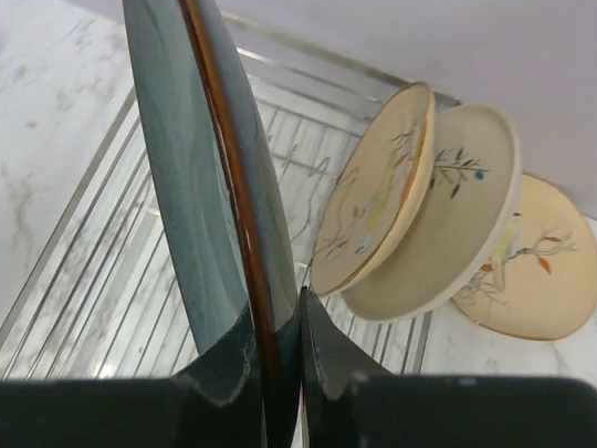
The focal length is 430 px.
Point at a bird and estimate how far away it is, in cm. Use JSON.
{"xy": [505, 250], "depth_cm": 49.6}
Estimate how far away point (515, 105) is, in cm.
42.9
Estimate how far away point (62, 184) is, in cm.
46.4
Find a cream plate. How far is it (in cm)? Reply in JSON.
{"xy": [534, 291], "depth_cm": 48.2}
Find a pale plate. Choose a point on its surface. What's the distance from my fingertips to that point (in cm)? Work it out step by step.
Where the fingertips would meet: at (285, 298), depth ≈ 14.9 cm
Pale plate: at (453, 233), depth ≈ 31.9 cm
Ahead = object depth - fingertip depth = 31.9 - 14.9 = 17.0 cm
Right of the fingertips ≈ 12.2 cm
Down from the fingertips ≈ -2.4 cm
Total distance = √(ahead² + right² + down²) = √(17.0² + 12.2² + (-2.4)²) = 21.1 cm
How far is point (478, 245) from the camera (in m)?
0.292
